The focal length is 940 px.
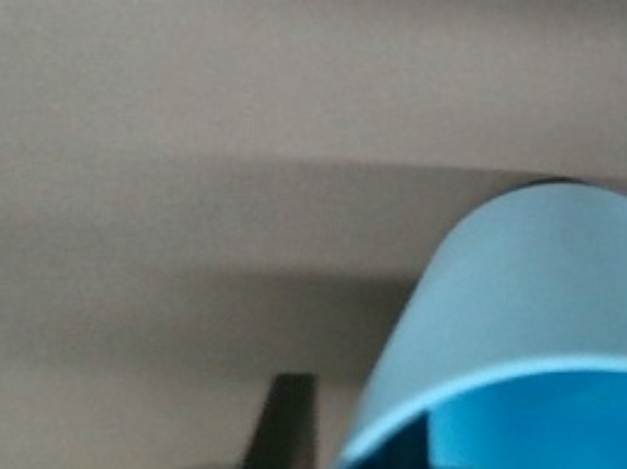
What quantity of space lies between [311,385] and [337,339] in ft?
0.143

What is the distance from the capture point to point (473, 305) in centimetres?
14.3

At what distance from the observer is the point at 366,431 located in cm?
12.7

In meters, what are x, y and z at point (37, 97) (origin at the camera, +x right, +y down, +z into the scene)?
(-0.056, -0.028, 0.194)

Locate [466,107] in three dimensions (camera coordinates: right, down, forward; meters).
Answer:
(0.030, -0.025, 0.184)

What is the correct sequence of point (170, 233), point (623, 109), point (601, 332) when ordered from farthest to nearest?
point (170, 233), point (623, 109), point (601, 332)

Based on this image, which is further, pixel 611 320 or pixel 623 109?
pixel 623 109

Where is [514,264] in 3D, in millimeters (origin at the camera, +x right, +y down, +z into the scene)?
(32, 5, 150)

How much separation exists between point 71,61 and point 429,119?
0.238ft

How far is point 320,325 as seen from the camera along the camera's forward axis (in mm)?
209

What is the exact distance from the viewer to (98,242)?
20.6 centimetres

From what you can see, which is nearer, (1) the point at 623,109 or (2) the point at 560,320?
(2) the point at 560,320

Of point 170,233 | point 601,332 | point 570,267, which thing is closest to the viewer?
point 601,332

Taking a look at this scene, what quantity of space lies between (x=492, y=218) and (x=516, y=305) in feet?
0.154

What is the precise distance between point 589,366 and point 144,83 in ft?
0.364

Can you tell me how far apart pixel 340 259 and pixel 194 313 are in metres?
0.035

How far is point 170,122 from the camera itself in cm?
19.3

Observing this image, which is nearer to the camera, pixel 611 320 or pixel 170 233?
pixel 611 320

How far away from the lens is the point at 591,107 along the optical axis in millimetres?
181

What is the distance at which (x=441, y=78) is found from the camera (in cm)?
18.2

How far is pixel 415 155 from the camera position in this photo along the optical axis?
0.621 feet

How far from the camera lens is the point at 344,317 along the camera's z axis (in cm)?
20.7
